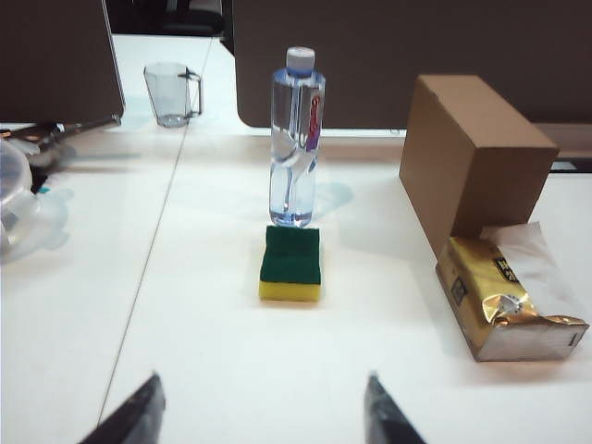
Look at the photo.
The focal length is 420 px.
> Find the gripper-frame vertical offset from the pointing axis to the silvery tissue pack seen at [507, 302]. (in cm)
Move the gripper 18.9 cm down.
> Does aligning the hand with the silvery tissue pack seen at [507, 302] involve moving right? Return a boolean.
True
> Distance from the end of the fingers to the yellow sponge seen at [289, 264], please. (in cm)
About 39.9 cm straight-line.
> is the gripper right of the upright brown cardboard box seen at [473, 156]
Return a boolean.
False
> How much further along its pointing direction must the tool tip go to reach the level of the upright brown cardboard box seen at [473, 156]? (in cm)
Approximately 36.3 cm.
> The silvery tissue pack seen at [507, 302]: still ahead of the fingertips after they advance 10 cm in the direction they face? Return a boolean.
True
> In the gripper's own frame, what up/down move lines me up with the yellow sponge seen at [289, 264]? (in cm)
It's 20.2 cm down in the gripper's frame.
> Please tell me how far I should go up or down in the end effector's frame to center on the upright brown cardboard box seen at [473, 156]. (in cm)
You'd move 7.6 cm down.
